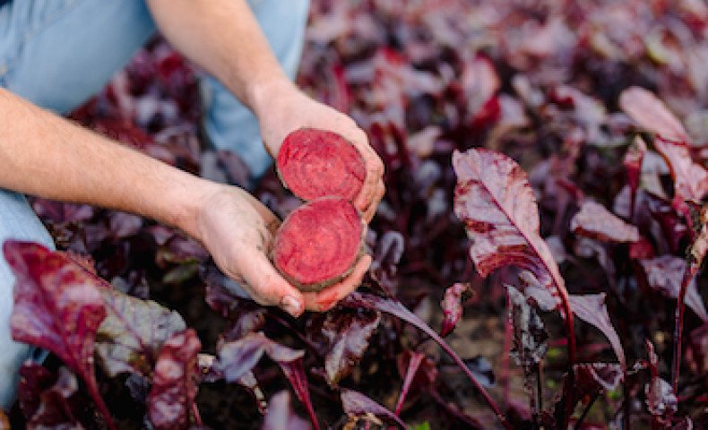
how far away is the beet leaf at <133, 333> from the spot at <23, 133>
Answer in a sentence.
The straight-line distance between the spot at <23, 133> and the beet leaf at <133, 333> is 20.7 cm.
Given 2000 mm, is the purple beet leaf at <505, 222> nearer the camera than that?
Yes
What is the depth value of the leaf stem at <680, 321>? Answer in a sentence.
From where the picture was taken, the leaf stem at <680, 321> is about 92.9 cm away.
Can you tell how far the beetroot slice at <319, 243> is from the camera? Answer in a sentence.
Measured from the camera, the beetroot slice at <319, 243> is 90.4 cm away.
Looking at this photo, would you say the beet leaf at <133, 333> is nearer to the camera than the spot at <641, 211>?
Yes
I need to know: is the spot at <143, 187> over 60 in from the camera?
No
